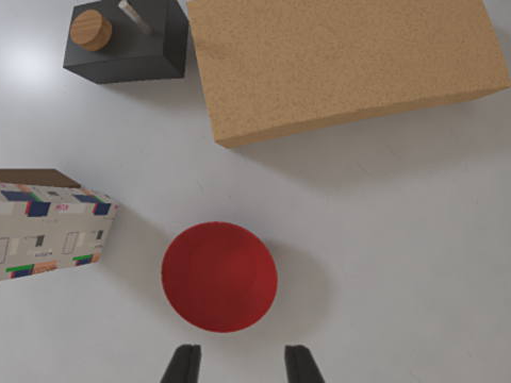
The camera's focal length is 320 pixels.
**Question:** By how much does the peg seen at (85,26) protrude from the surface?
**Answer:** about 17 mm

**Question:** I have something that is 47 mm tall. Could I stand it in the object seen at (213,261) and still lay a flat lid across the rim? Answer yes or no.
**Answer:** no

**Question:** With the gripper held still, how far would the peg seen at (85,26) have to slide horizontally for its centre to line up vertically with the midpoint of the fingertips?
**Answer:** about 199 mm

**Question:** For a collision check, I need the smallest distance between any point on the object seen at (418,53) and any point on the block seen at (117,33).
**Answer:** about 14 mm

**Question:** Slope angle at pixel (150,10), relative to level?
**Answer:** about 0°

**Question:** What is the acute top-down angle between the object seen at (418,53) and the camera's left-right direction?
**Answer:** about 13°

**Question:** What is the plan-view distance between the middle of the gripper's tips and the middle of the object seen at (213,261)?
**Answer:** about 45 mm

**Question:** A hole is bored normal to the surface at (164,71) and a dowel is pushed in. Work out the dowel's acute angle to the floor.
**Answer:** about 0°

